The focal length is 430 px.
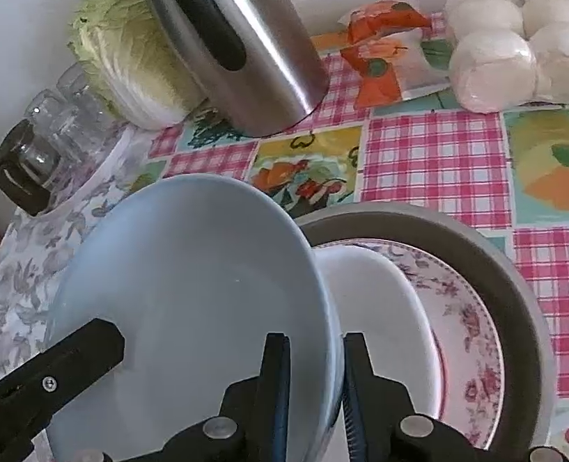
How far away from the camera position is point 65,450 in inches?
4.89

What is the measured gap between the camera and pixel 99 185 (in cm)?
55.9

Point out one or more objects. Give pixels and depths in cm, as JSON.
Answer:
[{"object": "floral-rimmed plate", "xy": [469, 335], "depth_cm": 22.2}, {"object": "grey metal tray", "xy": [517, 307], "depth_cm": 20.2}, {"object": "white dish", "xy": [378, 314], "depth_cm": 15.2}]

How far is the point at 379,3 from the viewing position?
16.65 inches

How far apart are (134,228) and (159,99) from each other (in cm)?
37.0

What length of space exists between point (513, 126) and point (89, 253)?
33.2 cm

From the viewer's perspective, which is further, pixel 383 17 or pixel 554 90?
pixel 383 17

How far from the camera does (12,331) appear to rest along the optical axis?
0.49m

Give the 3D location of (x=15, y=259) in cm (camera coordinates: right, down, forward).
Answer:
(-42.7, 4.3, 58.2)

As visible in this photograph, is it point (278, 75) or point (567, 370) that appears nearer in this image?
point (567, 370)

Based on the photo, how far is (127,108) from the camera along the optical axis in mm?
477

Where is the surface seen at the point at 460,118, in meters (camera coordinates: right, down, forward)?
(0.155, -0.100, 0.348)

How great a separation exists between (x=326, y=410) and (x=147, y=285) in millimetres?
90

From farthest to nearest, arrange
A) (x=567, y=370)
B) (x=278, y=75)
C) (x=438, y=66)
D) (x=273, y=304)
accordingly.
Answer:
1. (x=278, y=75)
2. (x=438, y=66)
3. (x=567, y=370)
4. (x=273, y=304)

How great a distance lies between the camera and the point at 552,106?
1.028 feet

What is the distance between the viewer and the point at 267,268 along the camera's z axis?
0.13 meters

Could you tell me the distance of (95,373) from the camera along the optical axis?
0.446 feet

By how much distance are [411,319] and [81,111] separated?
1.777ft
